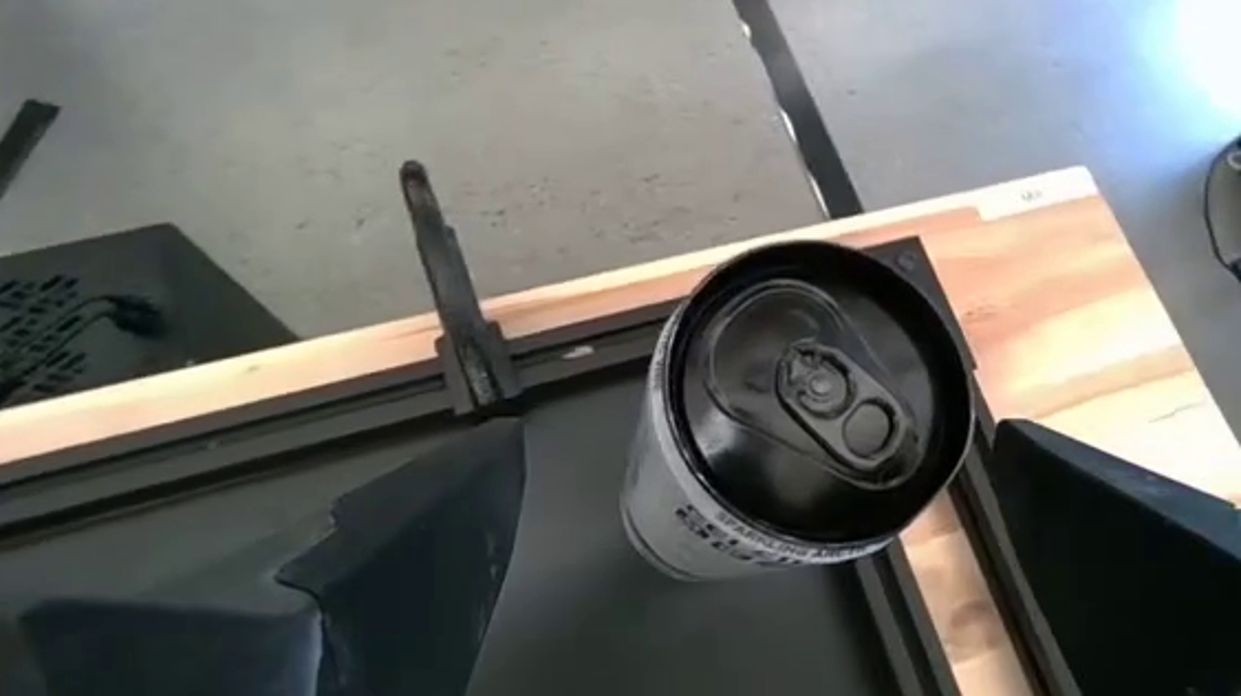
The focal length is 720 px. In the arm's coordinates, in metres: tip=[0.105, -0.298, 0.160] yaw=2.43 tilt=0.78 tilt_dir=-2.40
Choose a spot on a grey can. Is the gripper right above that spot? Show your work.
Grey can: pixel (803, 419)
Where the gripper would land: (747, 464)
Error right in the image ≈ 0.010 m
Error up in the image ≈ 0.007 m
Image right, in the arm's axes = (cos(yaw), sin(yaw)) = (cos(2.43), sin(2.43)) = (-0.757, 0.653)
Image up, in the arm's axes = (-sin(yaw), cos(yaw)) = (-0.653, -0.757)
Move = error right × image right + error up × image up = 0.010 × (-0.757, 0.653) + 0.007 × (-0.653, -0.757) = (-0.012, 0.001) m
Target = tip + move = (0.105, -0.298) + (-0.012, 0.001) = (0.093, -0.297) m
Distance to move = √((-0.012)² + 0.001²) = 0.012 m
Lined up (within 0.02 m)? 0.012 < 0.02, so yes
